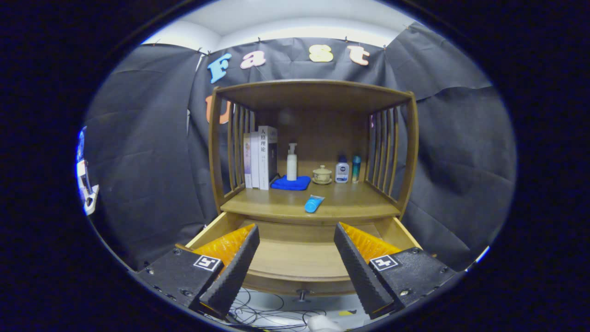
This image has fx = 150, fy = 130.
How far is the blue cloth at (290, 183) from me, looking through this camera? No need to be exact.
572 millimeters
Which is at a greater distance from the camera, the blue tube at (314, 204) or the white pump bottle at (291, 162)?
The white pump bottle
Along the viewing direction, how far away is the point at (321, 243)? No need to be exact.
372 millimeters
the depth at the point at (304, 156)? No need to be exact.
669 millimeters
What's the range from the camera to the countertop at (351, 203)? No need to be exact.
428 millimeters
